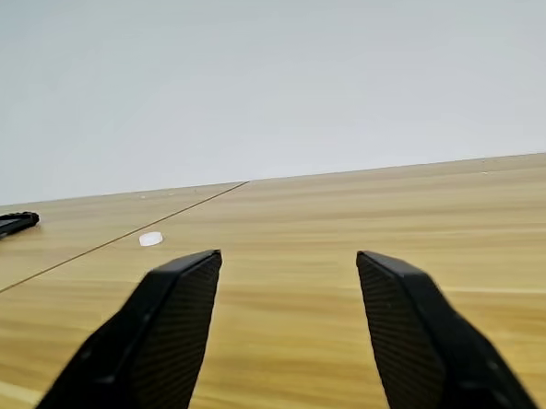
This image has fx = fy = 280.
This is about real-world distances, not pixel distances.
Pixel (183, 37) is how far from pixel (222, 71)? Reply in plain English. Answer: Pixel (222, 71) and pixel (183, 37) are 100 millimetres apart.
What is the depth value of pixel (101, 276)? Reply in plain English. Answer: Seen from the camera, pixel (101, 276) lies at a depth of 283 millimetres.
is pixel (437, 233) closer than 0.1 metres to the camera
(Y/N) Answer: N
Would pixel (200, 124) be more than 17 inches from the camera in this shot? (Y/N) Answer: Y
